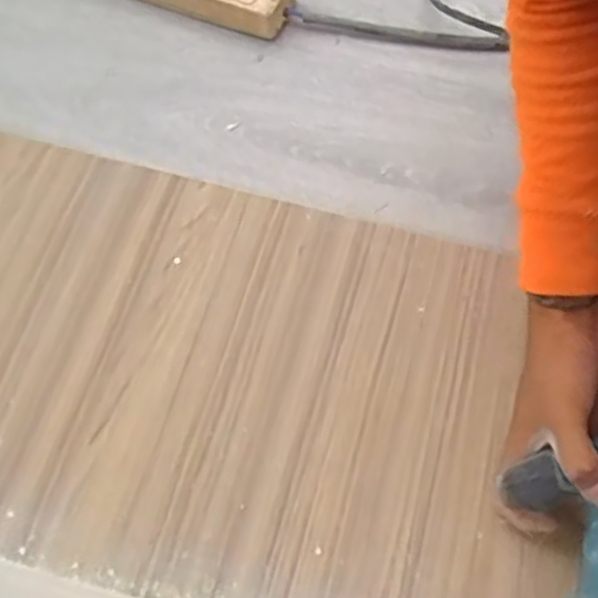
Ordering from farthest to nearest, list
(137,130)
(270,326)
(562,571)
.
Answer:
(137,130), (270,326), (562,571)

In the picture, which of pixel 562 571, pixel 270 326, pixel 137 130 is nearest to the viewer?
pixel 562 571

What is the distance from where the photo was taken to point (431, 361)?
0.563 meters

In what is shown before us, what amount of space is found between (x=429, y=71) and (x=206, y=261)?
257mm

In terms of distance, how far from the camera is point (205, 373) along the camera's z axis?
22.56 inches

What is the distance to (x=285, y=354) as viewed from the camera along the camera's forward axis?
1.873ft

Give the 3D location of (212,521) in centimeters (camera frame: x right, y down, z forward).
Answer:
(-5.5, 14.8, 53.7)

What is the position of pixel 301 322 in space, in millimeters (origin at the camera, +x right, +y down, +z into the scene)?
(4, 16, 579)

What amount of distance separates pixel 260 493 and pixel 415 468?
0.107 metres

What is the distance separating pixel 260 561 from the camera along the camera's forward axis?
0.526 m

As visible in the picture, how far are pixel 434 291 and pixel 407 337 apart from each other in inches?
1.67

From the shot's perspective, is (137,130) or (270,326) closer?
(270,326)

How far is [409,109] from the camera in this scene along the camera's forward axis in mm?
634

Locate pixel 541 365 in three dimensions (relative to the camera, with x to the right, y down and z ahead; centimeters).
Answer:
(15.2, 4.1, 46.3)

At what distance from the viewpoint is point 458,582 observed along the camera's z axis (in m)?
0.512

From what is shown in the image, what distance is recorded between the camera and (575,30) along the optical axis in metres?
0.409

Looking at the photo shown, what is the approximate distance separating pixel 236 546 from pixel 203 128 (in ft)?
1.081

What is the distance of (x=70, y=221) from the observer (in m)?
0.622

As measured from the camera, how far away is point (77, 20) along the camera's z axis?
690mm

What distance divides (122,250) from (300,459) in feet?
0.704

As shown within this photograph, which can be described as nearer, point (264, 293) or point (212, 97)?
point (264, 293)

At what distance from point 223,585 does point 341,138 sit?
34.9 cm

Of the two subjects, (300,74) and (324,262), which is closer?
(324,262)
